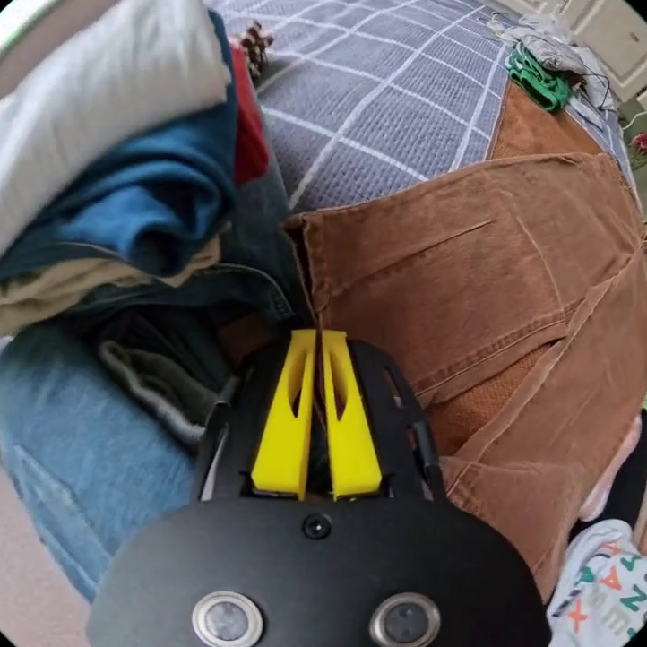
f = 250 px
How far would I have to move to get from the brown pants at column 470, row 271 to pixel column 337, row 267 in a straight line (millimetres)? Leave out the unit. 236
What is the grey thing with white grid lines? It looks like a checked bedspread covering a bed.
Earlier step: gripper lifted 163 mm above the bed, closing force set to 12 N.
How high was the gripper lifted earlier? 163 mm
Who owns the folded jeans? Can't tell from the photo.
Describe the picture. A black gripper with yellow fingers holds the edge of a brown garment beside a stack of folded clothes on a bed with a grey checked cover.
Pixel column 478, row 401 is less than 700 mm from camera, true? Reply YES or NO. YES
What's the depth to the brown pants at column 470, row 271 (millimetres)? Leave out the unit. 392
